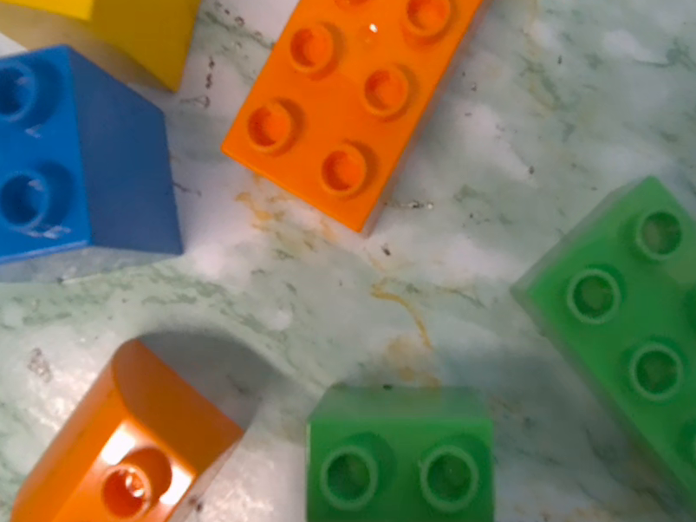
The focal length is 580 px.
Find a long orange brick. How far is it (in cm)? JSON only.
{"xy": [355, 68], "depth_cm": 11.3}
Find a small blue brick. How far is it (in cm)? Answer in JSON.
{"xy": [26, 144], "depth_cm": 9.5}
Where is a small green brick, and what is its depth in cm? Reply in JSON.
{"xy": [650, 309], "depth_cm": 10.7}
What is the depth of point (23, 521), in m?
0.105
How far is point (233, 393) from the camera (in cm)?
12.8
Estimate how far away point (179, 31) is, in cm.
12.9
